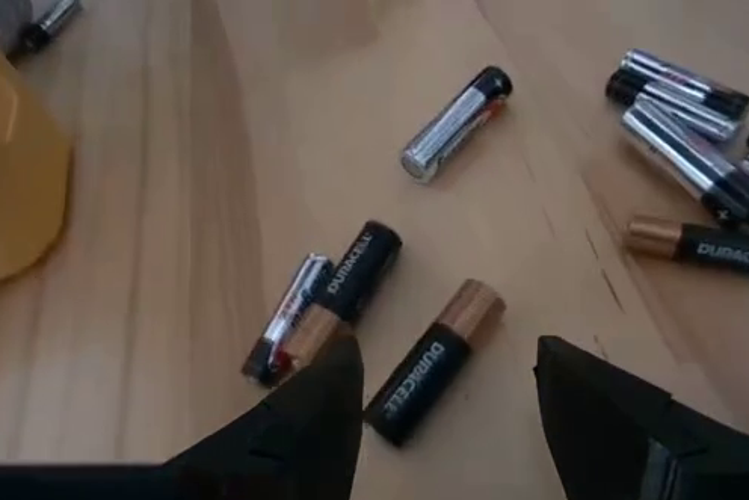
A gripper closing on the black-and-copper Duracell battery at 431,364 needs an opening of about 1.3 centimetres.
The camera is separated from the black-and-copper Duracell battery at 431,364 by 12.5 centimetres.
The maximum extent of the black-and-copper Duracell battery at 431,364 is roughly 4.8 centimetres.
